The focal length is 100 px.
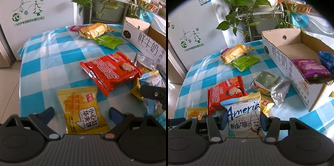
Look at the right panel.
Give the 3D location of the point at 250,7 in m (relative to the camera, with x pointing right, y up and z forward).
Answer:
(0.005, 0.366, 0.353)

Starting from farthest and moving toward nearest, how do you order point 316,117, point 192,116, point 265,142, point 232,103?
point 192,116
point 316,117
point 232,103
point 265,142

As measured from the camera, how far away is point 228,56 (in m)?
0.32

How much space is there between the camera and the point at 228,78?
0.29m

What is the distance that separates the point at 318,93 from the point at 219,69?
0.31 m

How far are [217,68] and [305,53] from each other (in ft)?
1.09

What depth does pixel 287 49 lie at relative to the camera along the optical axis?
0.33m

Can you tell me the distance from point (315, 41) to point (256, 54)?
247mm

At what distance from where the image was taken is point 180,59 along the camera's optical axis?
0.64 m

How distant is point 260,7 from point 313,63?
1.169ft

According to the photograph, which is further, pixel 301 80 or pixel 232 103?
pixel 301 80

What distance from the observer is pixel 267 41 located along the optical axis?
28.5 cm

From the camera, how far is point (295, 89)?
209 millimetres

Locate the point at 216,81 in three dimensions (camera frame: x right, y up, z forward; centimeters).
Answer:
(-11.1, 0.5, 28.8)

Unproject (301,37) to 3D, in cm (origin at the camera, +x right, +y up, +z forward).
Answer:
(22.6, 20.5, 34.8)

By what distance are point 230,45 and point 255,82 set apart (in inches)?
14.47

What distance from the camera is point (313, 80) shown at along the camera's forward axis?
0.613 feet

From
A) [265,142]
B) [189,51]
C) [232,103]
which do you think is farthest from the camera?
[189,51]

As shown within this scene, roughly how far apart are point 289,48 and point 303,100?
236 millimetres

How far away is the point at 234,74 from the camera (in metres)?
0.30

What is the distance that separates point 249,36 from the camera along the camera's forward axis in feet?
2.17

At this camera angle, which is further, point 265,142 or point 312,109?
point 312,109
